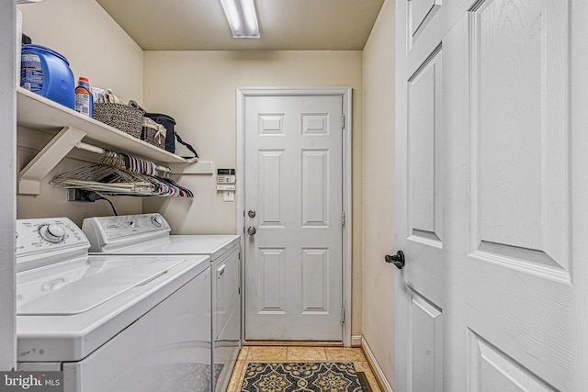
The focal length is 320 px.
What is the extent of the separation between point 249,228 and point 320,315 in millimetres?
943

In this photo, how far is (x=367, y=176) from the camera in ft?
8.36

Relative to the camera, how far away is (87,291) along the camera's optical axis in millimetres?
918

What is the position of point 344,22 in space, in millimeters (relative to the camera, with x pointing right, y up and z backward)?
(364, 1240, -2281)

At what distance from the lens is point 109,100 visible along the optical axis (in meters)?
1.80

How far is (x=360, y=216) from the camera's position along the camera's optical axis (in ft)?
8.77

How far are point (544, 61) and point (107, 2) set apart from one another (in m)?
2.45

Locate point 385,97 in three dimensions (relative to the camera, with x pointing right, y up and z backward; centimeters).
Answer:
(59, 63, -205)

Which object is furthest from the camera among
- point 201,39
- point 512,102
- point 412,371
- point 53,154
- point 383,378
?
point 201,39

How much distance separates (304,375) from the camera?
217 cm

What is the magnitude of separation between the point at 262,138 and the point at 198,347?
1.75 m

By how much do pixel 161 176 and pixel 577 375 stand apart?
265 cm

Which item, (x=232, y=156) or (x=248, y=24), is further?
(x=232, y=156)

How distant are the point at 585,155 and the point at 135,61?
2.90 meters

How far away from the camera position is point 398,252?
1191 millimetres

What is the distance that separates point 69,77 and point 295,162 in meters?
1.65

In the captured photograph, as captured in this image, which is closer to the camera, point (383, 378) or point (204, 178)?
point (383, 378)

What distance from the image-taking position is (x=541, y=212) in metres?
0.55

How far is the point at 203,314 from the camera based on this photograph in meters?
1.45

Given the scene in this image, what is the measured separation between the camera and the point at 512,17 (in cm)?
62

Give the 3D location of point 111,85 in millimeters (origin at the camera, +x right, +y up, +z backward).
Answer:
(-1278, 773, -2238)

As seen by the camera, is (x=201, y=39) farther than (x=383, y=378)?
Yes

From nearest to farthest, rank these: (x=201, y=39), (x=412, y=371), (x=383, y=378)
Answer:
(x=412, y=371) → (x=383, y=378) → (x=201, y=39)
